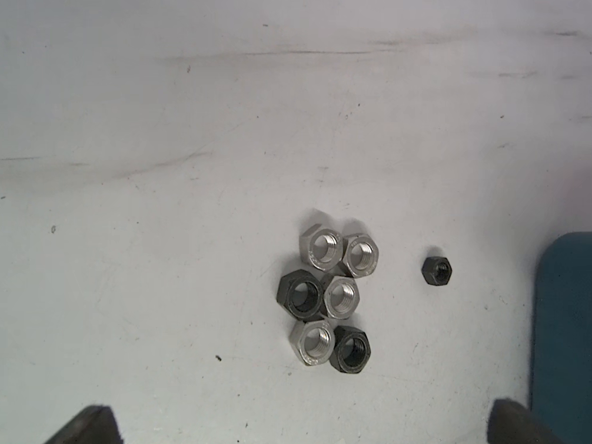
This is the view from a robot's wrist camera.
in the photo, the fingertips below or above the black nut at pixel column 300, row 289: below
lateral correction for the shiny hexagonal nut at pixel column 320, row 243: right
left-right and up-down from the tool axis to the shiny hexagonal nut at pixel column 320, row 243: 0.02 m to the right, then 0.05 m down
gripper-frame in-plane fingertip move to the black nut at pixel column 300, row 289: 0.01 m to the right, then 0.06 m down
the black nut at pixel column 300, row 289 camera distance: 0.23 m
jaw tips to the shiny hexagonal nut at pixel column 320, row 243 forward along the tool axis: 0.14 m
